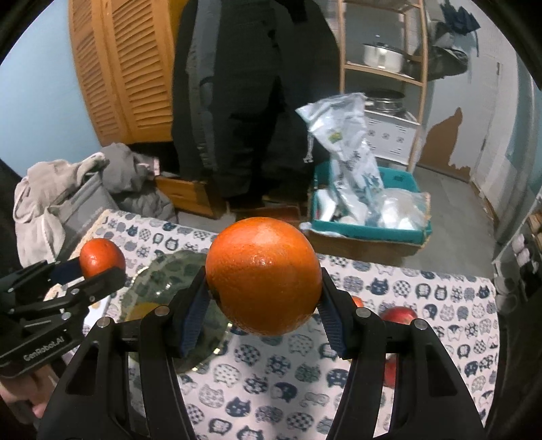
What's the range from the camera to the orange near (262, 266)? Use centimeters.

8.2 cm or so.

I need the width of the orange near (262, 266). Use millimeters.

About 50 mm across.

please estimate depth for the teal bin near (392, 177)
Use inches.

The camera is 24.3 in from the teal bin near (392, 177).

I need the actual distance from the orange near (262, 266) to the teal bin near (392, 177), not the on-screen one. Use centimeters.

That's roughly 72.0 cm.

